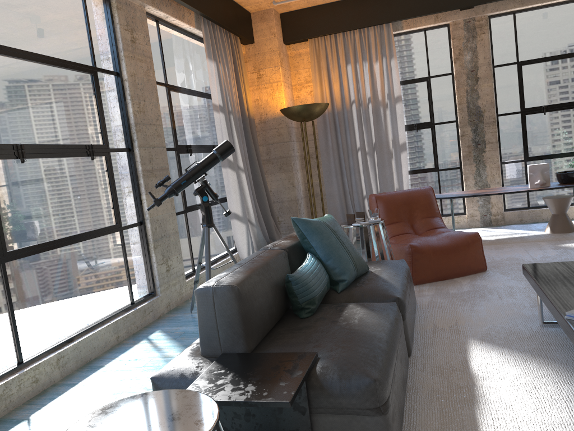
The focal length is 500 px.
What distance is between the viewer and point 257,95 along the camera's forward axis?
6752mm

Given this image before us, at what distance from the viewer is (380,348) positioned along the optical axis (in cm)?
207

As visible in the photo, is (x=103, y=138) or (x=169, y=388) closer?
(x=169, y=388)

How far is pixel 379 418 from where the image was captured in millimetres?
1781

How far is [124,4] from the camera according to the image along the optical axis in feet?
13.7

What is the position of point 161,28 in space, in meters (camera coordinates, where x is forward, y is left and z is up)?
(4.86, 1.23, 1.82)

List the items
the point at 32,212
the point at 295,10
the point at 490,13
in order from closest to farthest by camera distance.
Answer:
1. the point at 32,212
2. the point at 490,13
3. the point at 295,10

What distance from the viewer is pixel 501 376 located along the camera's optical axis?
2.40 meters

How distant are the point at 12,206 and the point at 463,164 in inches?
214

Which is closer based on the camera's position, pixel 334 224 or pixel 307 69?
pixel 334 224

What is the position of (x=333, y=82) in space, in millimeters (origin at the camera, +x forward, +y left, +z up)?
(6772, -630, 1814)

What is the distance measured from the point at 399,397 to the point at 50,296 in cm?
228

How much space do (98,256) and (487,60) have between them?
5300 millimetres

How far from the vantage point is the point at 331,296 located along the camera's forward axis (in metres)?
2.87

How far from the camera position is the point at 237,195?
569cm

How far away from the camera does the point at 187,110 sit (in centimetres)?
524

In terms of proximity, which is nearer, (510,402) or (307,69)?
(510,402)

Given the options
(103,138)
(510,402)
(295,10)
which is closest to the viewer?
(510,402)

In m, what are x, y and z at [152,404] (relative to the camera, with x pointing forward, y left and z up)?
(1.52, 0.41, -0.58)

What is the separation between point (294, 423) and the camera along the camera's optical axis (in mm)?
1838

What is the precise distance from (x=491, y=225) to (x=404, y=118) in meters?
1.84

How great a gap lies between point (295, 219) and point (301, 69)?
4.58 m

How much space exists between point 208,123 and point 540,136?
166 inches
